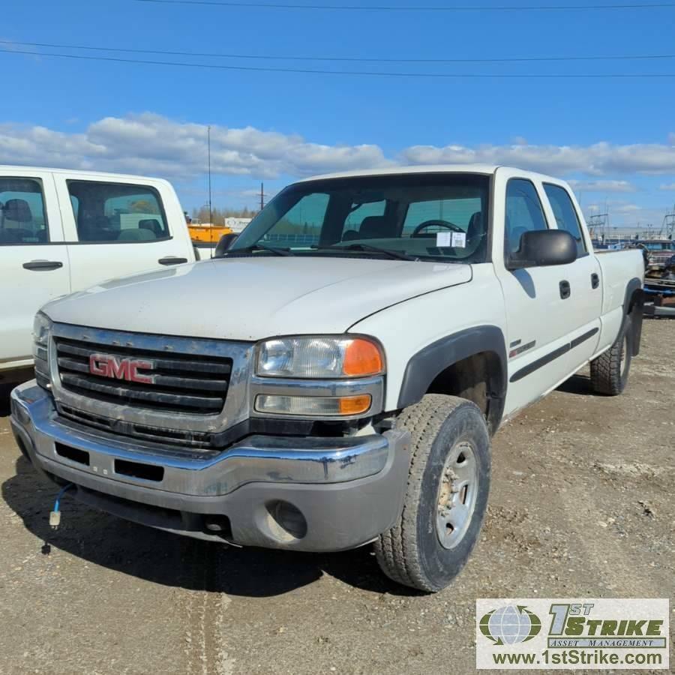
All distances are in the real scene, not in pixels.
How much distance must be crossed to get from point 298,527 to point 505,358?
1488mm

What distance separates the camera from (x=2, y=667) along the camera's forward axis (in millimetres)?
2330

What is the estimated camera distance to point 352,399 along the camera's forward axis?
2.22 m

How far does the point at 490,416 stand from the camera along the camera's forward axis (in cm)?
338

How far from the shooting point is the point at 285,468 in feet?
7.07

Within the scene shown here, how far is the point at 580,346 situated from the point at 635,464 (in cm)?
87

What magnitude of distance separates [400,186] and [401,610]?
7.55 feet

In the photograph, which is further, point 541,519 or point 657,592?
point 541,519

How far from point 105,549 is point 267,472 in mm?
1506

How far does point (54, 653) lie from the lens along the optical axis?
2406 mm

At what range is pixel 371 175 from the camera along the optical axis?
3977mm

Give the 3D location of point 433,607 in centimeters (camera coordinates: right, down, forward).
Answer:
(40, 113, 272)

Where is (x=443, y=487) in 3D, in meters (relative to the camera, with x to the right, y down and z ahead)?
(0.45, 0.64, 2.79)

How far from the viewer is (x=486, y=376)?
3301 mm

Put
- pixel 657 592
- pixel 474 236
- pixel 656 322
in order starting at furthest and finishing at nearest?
1. pixel 656 322
2. pixel 474 236
3. pixel 657 592

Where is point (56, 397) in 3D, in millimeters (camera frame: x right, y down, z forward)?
(-1191, 256, 2766)

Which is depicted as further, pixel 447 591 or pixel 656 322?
pixel 656 322

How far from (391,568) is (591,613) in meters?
0.88

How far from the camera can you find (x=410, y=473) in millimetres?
2457

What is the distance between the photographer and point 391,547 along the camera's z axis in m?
2.49

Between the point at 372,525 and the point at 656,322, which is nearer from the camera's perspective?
the point at 372,525

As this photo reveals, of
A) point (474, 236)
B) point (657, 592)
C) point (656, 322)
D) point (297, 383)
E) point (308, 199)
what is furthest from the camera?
point (656, 322)

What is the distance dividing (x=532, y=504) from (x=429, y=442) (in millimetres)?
1555
